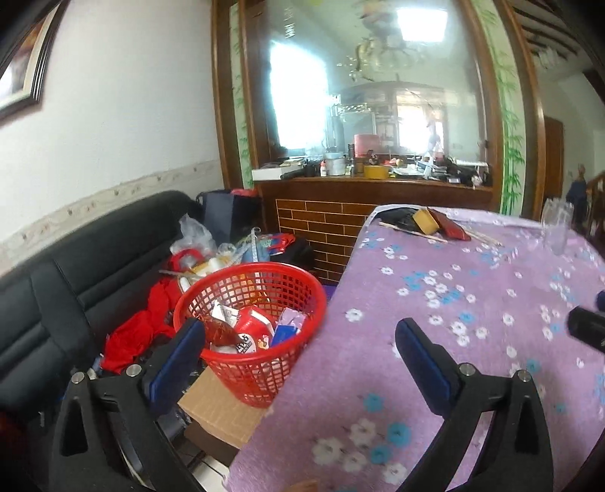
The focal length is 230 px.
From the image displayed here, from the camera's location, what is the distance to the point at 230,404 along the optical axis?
1.044 feet

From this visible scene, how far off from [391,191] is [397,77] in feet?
1.96

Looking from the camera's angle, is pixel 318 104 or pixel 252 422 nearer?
pixel 252 422

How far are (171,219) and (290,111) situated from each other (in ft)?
2.95

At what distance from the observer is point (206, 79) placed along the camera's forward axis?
1.21m

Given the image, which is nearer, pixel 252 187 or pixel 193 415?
pixel 193 415

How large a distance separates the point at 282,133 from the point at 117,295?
123.6 cm

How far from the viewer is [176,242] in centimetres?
95.6

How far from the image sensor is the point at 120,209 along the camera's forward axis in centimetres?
85.6

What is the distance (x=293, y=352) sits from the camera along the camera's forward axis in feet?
0.83

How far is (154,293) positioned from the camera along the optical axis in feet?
2.77

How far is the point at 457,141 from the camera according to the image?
822 mm

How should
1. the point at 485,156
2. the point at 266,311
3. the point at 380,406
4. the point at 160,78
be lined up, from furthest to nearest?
the point at 160,78
the point at 485,156
the point at 266,311
the point at 380,406

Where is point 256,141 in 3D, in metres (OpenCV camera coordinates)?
(-0.245, -0.619, 1.173)

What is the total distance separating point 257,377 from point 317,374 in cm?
7.8

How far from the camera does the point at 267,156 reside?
49.85 inches

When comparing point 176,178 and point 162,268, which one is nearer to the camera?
point 162,268

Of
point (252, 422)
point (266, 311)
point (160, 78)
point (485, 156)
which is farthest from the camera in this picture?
point (160, 78)

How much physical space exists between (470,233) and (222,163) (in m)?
1.35

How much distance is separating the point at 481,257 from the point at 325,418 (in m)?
0.47

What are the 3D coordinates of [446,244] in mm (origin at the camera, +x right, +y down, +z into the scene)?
(347, -21, 476)

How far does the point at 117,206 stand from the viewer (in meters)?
0.93

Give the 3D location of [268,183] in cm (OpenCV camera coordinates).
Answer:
(-17.8, -37.8, 122.2)
